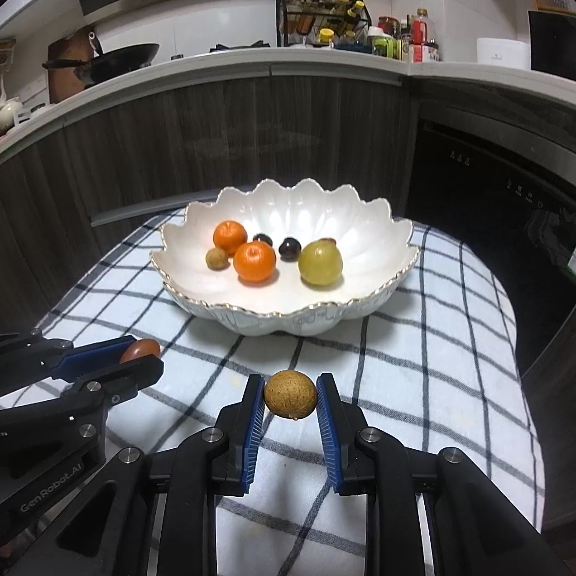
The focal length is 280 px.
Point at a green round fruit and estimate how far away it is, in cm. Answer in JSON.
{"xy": [319, 261], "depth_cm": 28.2}
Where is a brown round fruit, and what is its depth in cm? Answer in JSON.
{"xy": [289, 394], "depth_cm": 10.9}
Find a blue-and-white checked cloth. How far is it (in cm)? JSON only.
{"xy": [427, 367], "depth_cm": 22.6}
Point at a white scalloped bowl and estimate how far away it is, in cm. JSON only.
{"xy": [377, 253], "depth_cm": 32.1}
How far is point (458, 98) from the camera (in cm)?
41.3
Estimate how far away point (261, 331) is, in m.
0.226
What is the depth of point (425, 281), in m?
0.316
